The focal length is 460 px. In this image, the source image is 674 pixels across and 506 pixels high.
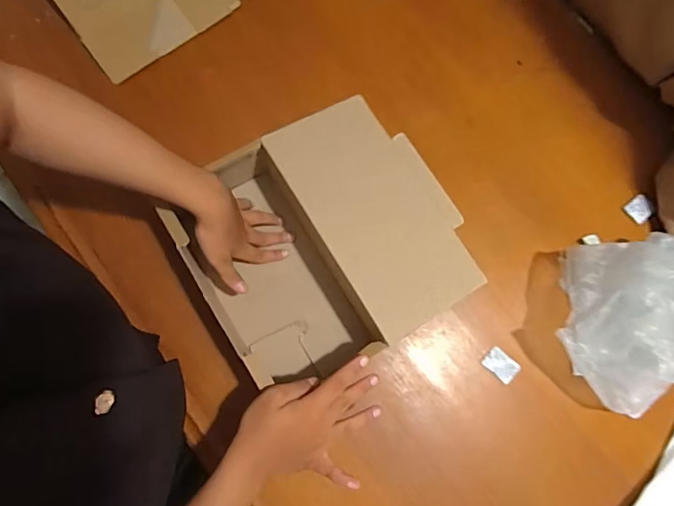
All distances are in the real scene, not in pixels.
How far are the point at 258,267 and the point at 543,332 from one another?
0.367m

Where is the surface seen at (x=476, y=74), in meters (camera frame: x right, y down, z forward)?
(0.195, -0.251, 0.655)

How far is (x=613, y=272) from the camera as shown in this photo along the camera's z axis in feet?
1.696

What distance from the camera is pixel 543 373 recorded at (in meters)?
0.579

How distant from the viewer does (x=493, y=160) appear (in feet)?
2.065

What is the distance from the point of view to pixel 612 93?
0.666 metres

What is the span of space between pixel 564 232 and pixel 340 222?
30.3cm

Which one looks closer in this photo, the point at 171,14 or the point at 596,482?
the point at 596,482

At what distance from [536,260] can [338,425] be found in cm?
33.6

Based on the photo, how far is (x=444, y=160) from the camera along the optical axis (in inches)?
25.03

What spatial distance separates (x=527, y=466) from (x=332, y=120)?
0.462 metres

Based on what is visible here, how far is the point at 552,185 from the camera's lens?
2.026 ft

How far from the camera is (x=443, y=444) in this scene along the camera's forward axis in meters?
0.554

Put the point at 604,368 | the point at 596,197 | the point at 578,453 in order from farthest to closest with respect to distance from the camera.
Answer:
the point at 596,197
the point at 578,453
the point at 604,368

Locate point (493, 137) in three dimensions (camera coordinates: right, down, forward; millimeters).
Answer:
(211, -157, 635)

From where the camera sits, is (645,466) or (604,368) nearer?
(604,368)

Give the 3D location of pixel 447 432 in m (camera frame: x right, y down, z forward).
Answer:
(0.131, 0.214, 0.556)

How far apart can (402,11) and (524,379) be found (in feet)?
1.737

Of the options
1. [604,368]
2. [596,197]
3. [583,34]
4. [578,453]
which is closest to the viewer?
[604,368]

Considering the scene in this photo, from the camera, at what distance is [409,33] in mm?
662

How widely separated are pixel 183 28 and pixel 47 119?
37.2 cm

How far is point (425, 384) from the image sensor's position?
567mm

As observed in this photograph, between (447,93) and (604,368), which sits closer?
(604,368)
